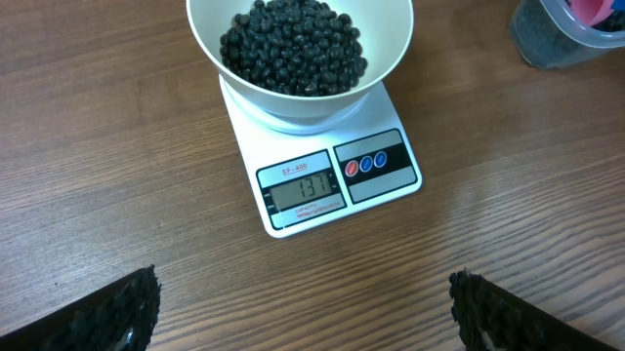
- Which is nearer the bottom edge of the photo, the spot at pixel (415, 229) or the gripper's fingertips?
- The gripper's fingertips are nearer the bottom of the photo than the spot at pixel (415, 229).
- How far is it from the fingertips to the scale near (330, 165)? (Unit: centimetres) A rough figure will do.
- I estimate 20 cm.
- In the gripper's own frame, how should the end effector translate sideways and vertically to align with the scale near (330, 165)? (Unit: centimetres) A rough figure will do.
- Shift 2 cm right and 4 cm down.
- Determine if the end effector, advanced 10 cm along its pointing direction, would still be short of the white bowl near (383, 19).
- Yep.
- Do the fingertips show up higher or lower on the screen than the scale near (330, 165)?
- In the picture, the fingertips appear lower than the scale near (330, 165).
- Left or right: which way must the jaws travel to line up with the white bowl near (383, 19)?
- Hmm, right.
